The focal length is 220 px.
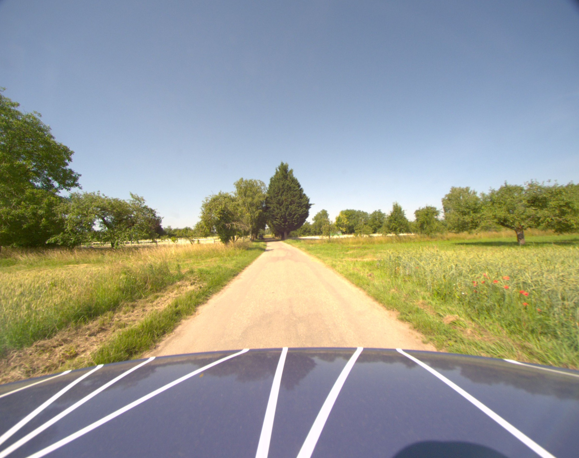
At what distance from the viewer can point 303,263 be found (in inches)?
475

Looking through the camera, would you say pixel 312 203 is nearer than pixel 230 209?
No

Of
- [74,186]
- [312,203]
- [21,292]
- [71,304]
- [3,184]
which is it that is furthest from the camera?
[312,203]

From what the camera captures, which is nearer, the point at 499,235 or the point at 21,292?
the point at 21,292

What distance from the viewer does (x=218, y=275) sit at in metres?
8.10

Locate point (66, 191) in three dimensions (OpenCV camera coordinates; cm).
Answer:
(-2231, -372, 2181)

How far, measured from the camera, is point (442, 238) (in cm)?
3038

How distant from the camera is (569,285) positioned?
3344 millimetres

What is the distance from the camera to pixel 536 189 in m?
18.0

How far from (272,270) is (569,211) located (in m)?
21.7

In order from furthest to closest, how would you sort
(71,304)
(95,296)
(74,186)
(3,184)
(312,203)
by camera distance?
(312,203) → (74,186) → (3,184) → (95,296) → (71,304)

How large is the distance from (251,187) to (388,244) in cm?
3472

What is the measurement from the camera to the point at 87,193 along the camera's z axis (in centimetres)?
1941

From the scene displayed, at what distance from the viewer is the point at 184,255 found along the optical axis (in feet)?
56.7

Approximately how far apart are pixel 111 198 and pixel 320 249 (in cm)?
1829

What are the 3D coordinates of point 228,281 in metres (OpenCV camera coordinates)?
(-2.17, 1.84, 7.69)

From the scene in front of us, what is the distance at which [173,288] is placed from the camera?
6430 mm

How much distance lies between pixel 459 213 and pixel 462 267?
21.0 m

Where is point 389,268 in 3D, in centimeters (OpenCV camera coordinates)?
(310, 124, 695)

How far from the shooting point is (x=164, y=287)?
243 inches

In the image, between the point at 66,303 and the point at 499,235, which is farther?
the point at 499,235

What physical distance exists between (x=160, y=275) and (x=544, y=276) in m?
8.61

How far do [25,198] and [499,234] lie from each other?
173 ft
